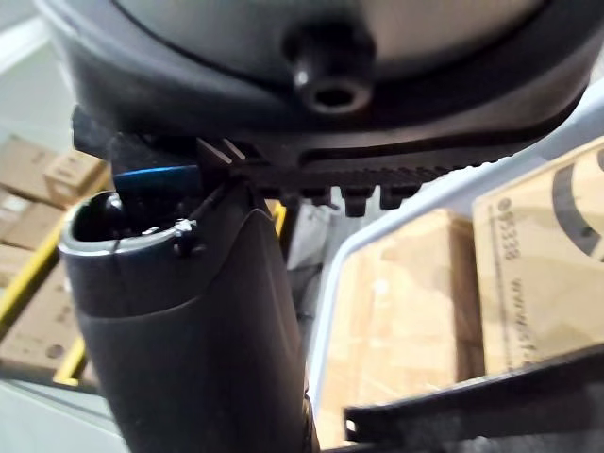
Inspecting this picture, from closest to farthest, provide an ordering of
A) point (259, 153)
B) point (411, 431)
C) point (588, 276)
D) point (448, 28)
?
point (448, 28), point (259, 153), point (411, 431), point (588, 276)

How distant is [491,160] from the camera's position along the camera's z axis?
0.250ft

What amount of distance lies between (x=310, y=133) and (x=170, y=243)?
1.39 inches

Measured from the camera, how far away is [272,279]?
6.8cm

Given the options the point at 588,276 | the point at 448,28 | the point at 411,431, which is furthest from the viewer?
the point at 588,276

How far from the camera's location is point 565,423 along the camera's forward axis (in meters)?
0.079

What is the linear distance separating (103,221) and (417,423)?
0.111m

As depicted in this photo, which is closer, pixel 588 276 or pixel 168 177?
pixel 168 177

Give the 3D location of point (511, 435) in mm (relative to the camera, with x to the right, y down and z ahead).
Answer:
(62, 62, 86)

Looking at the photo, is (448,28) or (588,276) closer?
(448,28)

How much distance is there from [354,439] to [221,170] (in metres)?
0.114

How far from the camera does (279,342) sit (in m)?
0.070

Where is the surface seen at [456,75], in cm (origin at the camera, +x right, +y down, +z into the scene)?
(2.7, -2.9, 5.3)

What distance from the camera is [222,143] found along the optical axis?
6.5 cm

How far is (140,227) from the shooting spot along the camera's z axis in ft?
0.208

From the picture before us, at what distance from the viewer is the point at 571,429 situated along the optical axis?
3.10 inches

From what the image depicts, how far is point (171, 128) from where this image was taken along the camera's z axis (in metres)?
0.060

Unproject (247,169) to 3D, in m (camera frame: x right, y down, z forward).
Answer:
(-0.015, -0.016, 0.073)

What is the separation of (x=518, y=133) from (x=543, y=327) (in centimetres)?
13.6

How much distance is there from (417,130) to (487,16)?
2.1 cm

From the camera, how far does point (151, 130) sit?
6.1cm

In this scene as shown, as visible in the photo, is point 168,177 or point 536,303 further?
point 536,303

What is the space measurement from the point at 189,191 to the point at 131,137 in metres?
0.018
